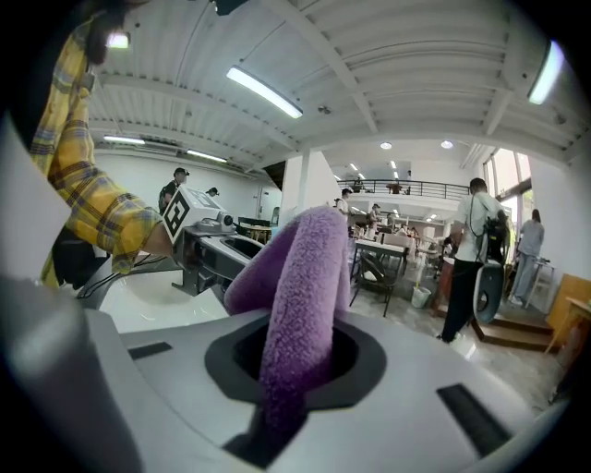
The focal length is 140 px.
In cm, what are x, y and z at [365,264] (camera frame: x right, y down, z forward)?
(76.8, 32.8, 151.1)

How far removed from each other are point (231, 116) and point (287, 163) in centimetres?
195.0

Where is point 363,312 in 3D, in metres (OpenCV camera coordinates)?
(0.777, 0.921, 1.473)

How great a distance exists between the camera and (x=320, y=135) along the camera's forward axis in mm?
2632

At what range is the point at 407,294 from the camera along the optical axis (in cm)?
176.8

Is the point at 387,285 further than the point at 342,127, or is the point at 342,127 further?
the point at 342,127

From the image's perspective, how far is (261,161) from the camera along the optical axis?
4.108 meters

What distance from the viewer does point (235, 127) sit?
252.6 cm

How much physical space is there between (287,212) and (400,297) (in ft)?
10.914

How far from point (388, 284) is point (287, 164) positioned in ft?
12.059

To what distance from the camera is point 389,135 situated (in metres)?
1.817

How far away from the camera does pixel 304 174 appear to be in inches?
118.06

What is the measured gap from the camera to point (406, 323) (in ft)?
3.966

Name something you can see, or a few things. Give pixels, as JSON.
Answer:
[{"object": "folded purple cloth", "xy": [300, 297]}]

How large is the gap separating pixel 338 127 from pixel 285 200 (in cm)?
226.2

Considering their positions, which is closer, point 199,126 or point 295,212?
point 199,126

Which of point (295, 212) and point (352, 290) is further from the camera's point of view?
point (295, 212)

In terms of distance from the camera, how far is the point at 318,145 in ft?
8.893
